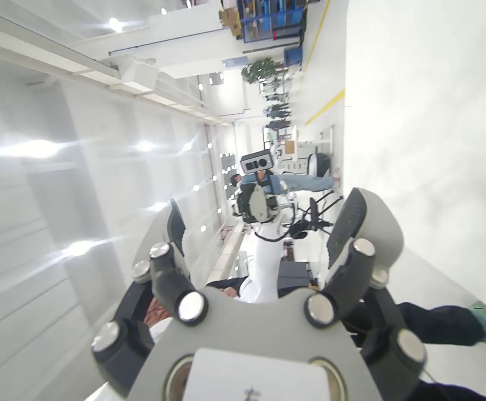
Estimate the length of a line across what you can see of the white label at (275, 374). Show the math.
Physical span ≈ 3.4 cm
Endpoints: (190, 374), (325, 374)
Span in the image = 325 - 190 = 135 px
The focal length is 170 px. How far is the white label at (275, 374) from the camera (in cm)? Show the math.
Depth = focal length * physical span / span in the image = 170 * 3.4 / 135 = 4.3 cm
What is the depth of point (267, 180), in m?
0.40
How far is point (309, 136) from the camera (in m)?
4.47
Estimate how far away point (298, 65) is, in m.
5.21
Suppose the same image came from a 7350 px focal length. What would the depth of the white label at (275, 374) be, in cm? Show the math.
Depth = focal length * physical span / span in the image = 7350 * 3.4 / 135 = 185.1 cm
